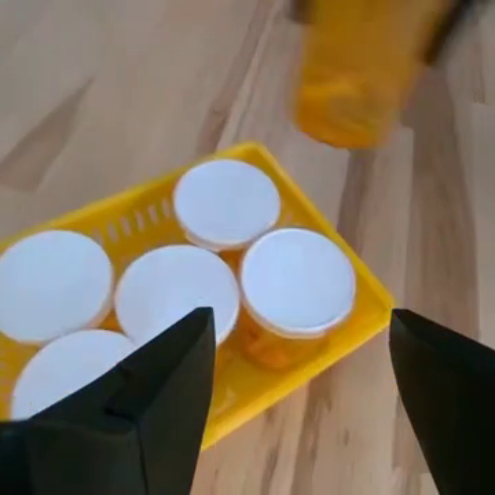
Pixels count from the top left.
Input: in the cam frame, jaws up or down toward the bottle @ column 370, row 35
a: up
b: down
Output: a
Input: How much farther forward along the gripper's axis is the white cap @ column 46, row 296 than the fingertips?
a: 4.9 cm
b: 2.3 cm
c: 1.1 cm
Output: a
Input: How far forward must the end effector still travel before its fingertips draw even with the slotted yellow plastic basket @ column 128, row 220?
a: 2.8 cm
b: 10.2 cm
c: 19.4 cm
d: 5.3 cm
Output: b
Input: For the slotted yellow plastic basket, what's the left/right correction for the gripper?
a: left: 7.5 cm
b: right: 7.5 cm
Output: a
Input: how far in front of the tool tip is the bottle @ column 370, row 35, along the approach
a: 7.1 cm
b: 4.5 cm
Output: b
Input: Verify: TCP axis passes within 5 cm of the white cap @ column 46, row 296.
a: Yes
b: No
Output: b
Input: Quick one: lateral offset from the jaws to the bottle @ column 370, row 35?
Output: right: 1.9 cm
